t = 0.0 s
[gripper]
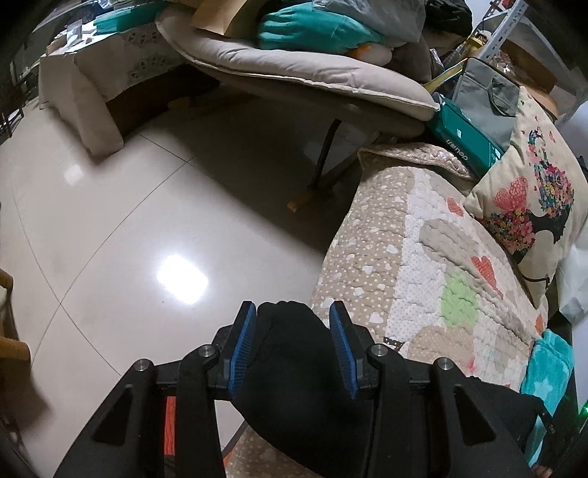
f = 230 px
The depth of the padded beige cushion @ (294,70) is 0.290 m.
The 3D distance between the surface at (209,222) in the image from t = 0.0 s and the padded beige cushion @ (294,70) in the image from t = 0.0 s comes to 0.433 m.
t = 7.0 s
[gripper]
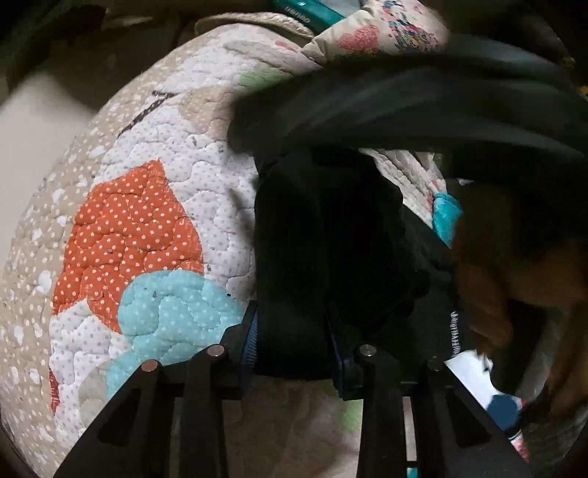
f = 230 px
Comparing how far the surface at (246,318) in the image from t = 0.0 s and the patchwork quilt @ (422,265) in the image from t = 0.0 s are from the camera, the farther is the patchwork quilt @ (422,265) in the image from t = 0.0 s.
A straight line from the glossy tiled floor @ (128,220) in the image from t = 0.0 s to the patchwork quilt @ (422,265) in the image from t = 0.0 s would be 0.680 m long.
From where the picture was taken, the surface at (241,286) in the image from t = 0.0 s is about 0.533 m away.
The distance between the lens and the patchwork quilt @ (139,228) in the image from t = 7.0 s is 0.100 m.
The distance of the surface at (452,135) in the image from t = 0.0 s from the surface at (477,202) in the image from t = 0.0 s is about 0.140 m.
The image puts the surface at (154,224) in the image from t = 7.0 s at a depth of 0.106 m.
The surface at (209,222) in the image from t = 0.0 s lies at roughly 0.580 m from the camera.
